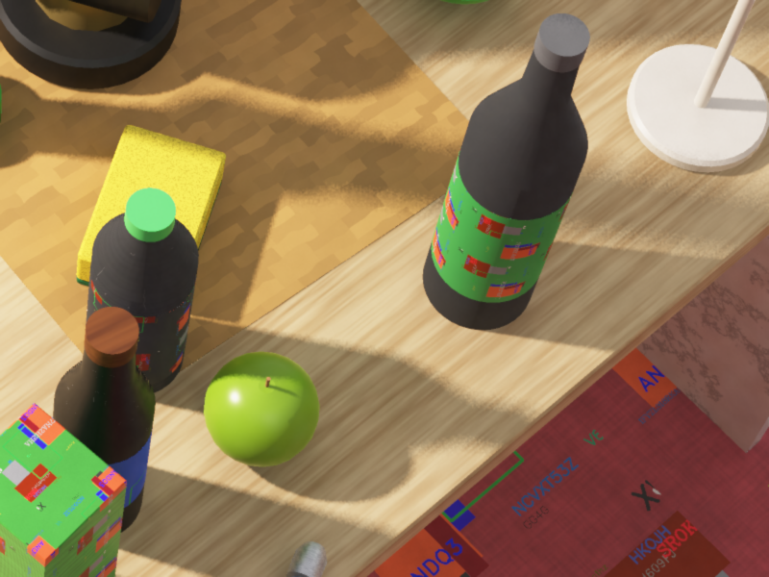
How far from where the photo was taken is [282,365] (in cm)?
166.2

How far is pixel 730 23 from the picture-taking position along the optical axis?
177.3 cm

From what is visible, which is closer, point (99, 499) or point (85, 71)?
point (99, 499)

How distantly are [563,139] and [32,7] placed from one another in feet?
1.378

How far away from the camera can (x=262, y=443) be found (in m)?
1.649

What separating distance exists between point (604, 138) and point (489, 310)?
0.606 ft

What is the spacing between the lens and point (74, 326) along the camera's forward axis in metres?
1.726

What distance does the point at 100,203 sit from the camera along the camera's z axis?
173.0 centimetres

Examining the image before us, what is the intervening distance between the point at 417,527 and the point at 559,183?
256 mm

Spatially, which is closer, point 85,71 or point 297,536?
point 297,536

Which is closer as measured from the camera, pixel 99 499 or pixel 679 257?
pixel 99 499

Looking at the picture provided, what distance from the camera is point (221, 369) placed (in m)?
1.671

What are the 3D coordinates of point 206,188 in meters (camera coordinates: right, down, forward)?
(-0.119, -0.066, 1.746)

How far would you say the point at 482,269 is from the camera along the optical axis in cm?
169.6

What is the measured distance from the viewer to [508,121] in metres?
1.583

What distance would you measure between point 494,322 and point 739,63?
286mm

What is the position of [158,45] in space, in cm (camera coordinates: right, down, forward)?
(-15.6, -16.7, 180.5)
